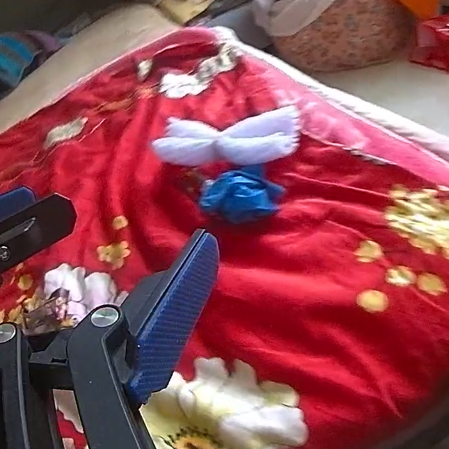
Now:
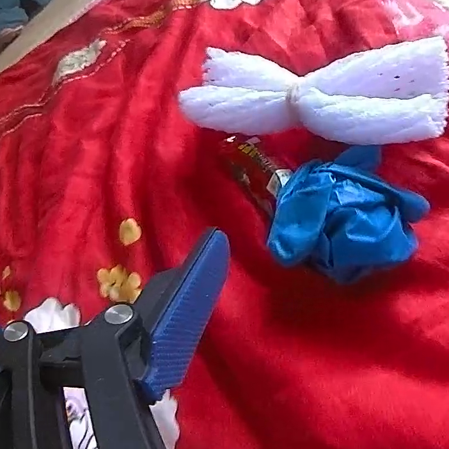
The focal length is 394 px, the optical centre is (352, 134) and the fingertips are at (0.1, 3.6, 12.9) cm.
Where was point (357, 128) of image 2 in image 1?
[246, 154]
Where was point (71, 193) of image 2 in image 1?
[77, 207]
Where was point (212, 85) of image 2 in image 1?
[170, 138]
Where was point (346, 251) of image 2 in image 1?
[236, 203]
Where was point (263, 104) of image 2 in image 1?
[199, 147]
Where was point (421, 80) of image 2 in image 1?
[280, 127]
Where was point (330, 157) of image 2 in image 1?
[236, 173]
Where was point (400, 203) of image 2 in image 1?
[268, 187]
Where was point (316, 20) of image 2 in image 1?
[234, 103]
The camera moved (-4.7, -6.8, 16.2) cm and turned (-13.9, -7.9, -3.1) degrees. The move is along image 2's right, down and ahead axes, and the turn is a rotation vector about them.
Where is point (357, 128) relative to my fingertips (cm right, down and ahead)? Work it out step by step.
In image 1: (246, 154)
Lens distortion: small
With the camera's turn undone = (246, 154) rotated by (13.9, 7.9, 3.1) degrees = (303, 54)
Parallax in y = 54 − 128 = -74 px
Pixels from centre = 54 − 134 = -80 px
Depth = (focal length × move down − pixels from centre × move ahead) / parallax = (394 × (-6.8) − (-80) × 16.2) / (-74) = (-2679.2 − (-1296)) / (-74) = -1383.2 / (-74) = 18.7 cm
Right of the camera = (x − centre x) × depth / focal length = (357 − 352) × 18.7 / 394 = 0.2 cm
Down from the camera = (y − centre y) × depth / focal length = (128 − 134) × 18.7 / 394 = -0.3 cm
From the fingertips = (right, down, depth) − fingertips = (0.2, -0.3, 18.7) − (0.1, 3.6, 12.9) = (0.1, -3.9, 5.8) cm
Between the fingers? no
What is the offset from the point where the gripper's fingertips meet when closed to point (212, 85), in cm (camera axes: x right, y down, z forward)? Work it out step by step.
In image 1: (170, 138)
Lens distortion: large, but it mostly cancels out here
With the camera's turn undone = (170, 138) rotated by (13.9, 7.9, 3.1) degrees = (231, 35)
Parallax in y = 35 − 85 = -50 px
Pixels from centre = 35 − 134 = -99 px
Depth = (focal length × move down − pixels from centre × move ahead) / parallax = (394 × (-6.8) − (-99) × 16.2) / (-50) = (-2679.2 − (-1603.8)) / (-50) = -1075.4 / (-50) = 21.5 cm
Right of the camera ≈ -8.1 cm
Down from the camera ≈ -2.9 cm
From the fingertips = (right, down, depth) − fingertips = (-8.1, -2.9, 21.5) − (0.1, 3.6, 12.9) = (-8.2, -6.5, 8.6) cm
Between the fingers? no
